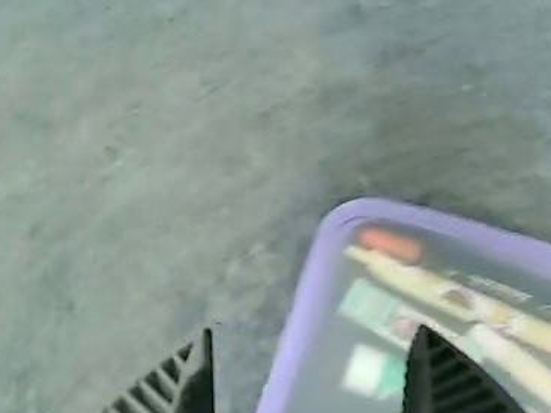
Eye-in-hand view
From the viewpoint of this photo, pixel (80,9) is 325 mm away.
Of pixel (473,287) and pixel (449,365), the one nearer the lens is pixel (449,365).
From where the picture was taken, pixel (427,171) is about 308 mm away.
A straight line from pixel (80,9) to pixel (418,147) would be 171 mm long.
